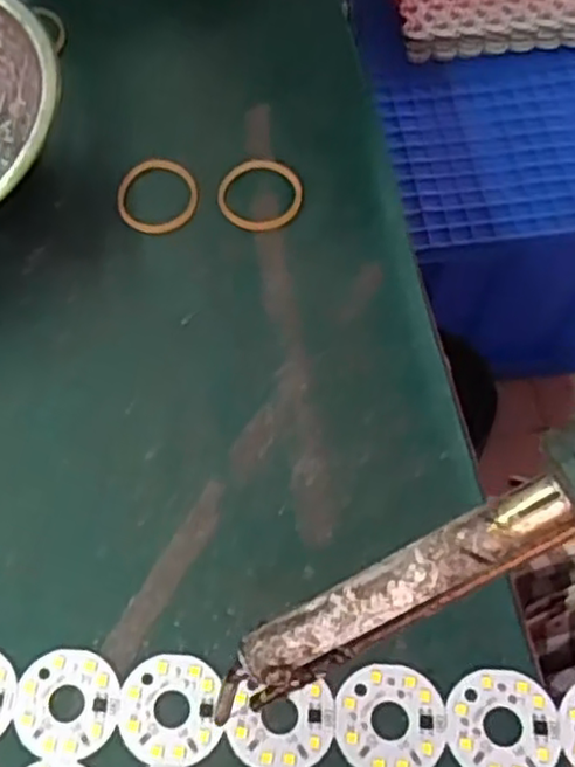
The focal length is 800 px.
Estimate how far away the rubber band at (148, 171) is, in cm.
30.9
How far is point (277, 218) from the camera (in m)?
0.303
